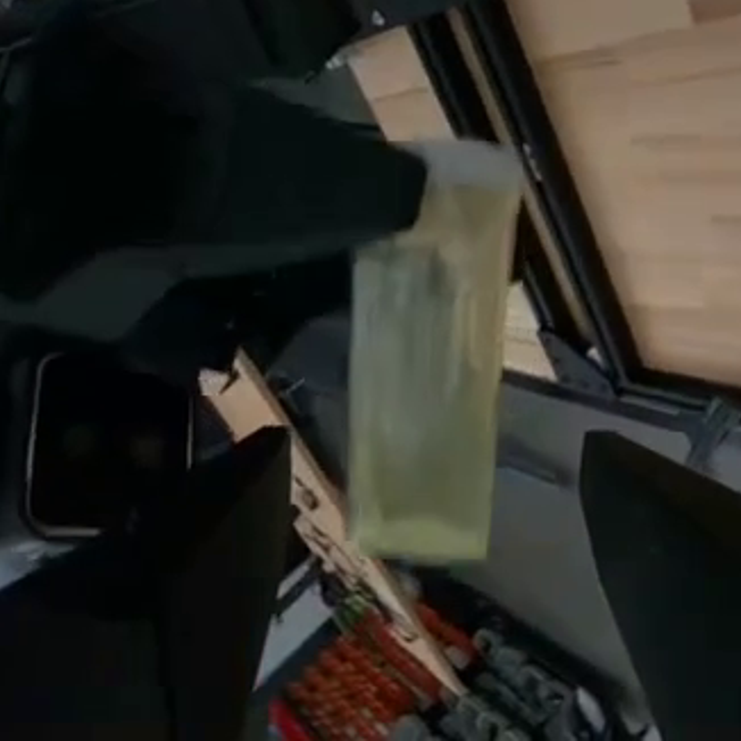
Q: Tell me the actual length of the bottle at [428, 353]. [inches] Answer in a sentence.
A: The real-world length of the bottle at [428, 353] comes to approximately 2.9in.
